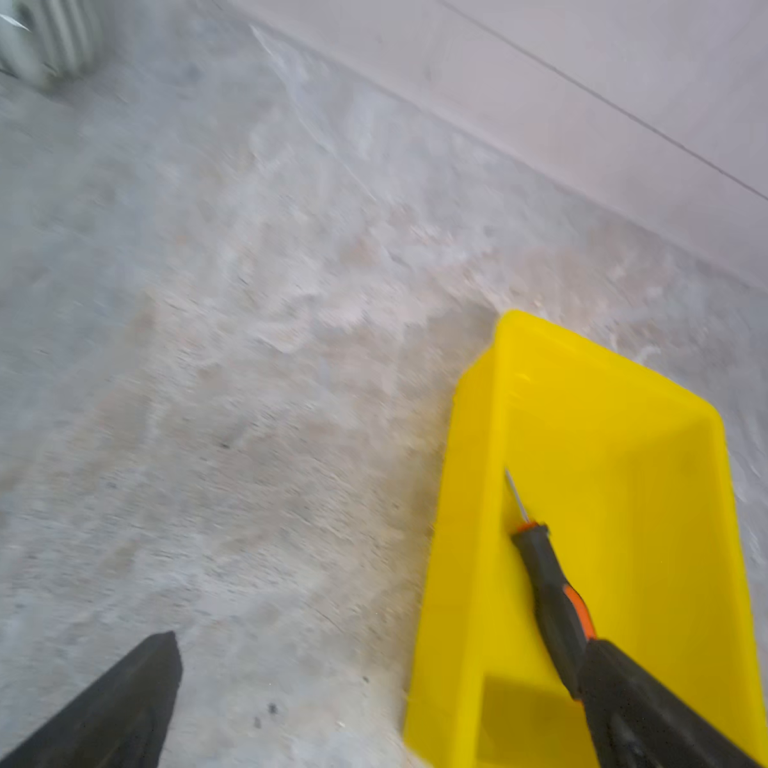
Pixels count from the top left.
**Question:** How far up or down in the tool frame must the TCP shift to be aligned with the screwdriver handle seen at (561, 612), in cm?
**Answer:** 13.6 cm down

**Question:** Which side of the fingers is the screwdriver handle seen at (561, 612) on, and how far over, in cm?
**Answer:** 10.5 cm to the right

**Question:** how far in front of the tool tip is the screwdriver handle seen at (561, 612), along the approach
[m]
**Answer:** 0.113 m

